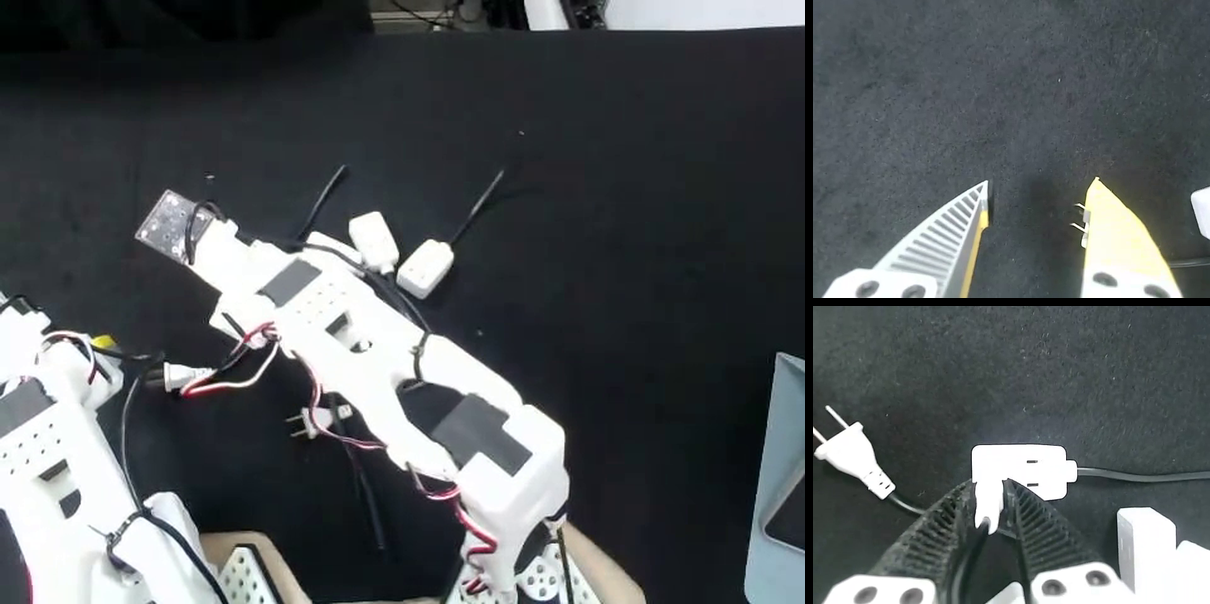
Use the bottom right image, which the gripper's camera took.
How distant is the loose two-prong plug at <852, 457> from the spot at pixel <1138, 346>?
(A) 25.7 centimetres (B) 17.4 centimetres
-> B
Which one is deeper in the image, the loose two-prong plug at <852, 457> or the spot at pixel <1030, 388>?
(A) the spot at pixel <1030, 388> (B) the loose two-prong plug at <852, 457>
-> A
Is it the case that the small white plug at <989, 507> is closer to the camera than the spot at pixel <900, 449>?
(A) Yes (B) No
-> A
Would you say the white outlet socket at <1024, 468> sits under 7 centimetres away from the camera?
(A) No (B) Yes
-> A
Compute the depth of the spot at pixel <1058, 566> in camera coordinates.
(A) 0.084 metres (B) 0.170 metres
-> A
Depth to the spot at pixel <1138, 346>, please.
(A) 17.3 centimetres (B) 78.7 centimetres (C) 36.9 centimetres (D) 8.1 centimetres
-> A
